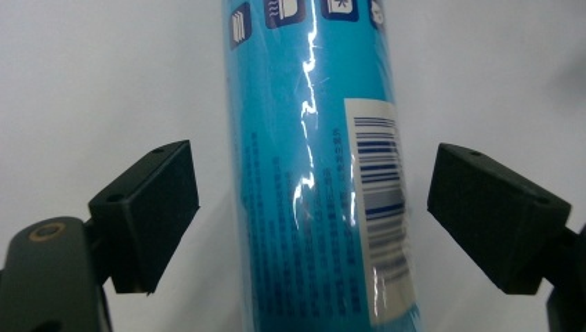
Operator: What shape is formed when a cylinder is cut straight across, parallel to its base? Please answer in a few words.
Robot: A circle.
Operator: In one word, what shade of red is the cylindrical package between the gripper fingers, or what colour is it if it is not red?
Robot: Blue.
Operator: Which has the larger distance to the camera, pixel (112, 240) or pixel (217, 215)?
Robot: pixel (217, 215)
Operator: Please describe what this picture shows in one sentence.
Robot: A shiny blue cylindrical package with a barcode and printed text lies on a plain pale surface between two black gripper fingers.
Operator: What's the distance from my viewpoint to the tube seen at (318, 166) in m?
Robot: 0.080 metres
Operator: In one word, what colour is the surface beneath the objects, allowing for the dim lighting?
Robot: White.
